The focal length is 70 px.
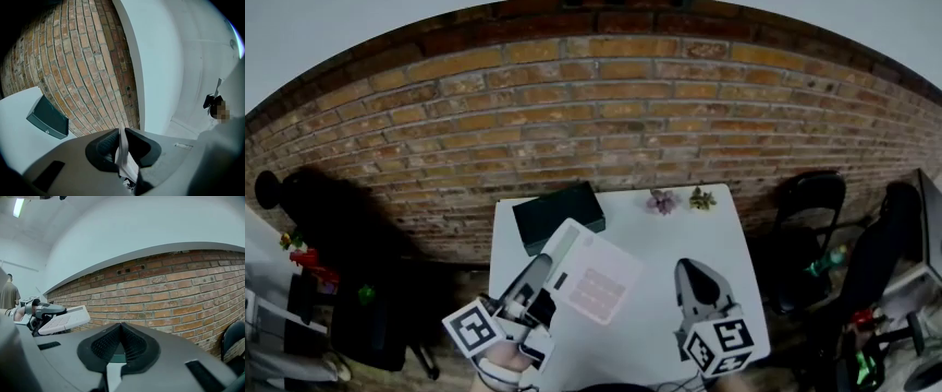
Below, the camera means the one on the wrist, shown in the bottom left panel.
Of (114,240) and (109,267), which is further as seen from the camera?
(109,267)

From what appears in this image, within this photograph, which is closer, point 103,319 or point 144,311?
point 144,311

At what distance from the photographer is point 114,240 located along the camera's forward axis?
1.371ft

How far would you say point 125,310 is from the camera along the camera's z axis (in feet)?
1.697

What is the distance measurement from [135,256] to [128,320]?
0.467 m

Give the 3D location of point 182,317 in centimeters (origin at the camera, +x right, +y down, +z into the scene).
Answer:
(40.3, 16.6, 36.0)

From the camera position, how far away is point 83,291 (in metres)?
0.716

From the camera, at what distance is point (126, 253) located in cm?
39.0

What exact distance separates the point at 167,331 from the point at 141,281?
1.319ft

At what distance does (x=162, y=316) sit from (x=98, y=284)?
60.0cm

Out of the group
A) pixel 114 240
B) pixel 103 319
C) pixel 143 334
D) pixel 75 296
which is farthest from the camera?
pixel 75 296

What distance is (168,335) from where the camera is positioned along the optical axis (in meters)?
0.064

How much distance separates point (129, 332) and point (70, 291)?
106.7 centimetres

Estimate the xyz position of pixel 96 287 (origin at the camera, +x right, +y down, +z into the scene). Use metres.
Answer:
(-0.261, -0.058, 0.644)

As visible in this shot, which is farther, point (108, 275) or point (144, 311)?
point (108, 275)

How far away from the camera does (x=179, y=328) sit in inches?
14.21

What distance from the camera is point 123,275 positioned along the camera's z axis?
54.2cm

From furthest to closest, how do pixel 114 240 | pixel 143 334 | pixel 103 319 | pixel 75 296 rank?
pixel 75 296
pixel 103 319
pixel 114 240
pixel 143 334

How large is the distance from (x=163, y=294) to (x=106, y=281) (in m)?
0.480

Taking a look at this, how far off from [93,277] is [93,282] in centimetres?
6.1

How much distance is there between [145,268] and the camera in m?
0.476

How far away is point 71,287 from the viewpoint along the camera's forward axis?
833 mm

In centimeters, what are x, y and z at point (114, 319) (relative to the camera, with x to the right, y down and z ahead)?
(-6.9, 20.8, 54.8)
